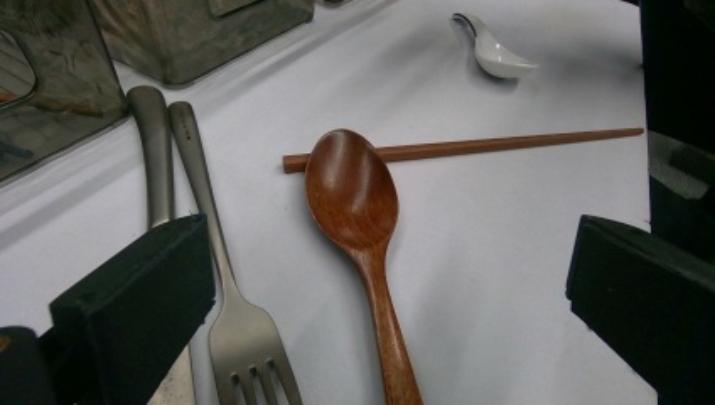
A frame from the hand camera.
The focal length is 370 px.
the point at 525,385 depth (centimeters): 12.9
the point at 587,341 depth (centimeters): 14.4
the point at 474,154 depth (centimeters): 21.4
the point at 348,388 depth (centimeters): 12.1
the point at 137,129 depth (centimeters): 19.1
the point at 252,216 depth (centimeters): 16.4
